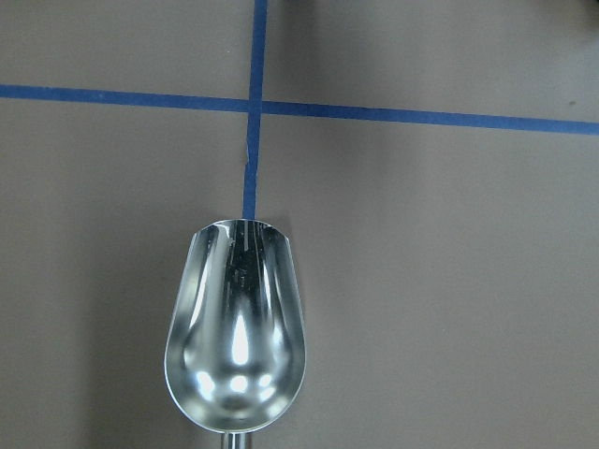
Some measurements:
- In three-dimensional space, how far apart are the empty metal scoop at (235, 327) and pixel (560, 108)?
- 0.310 metres
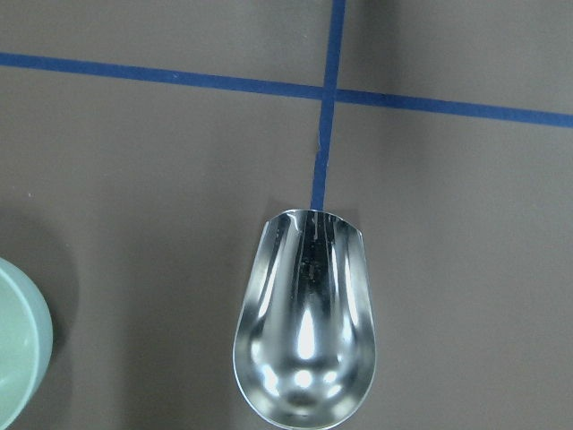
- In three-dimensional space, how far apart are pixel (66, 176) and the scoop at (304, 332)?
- 0.213 metres
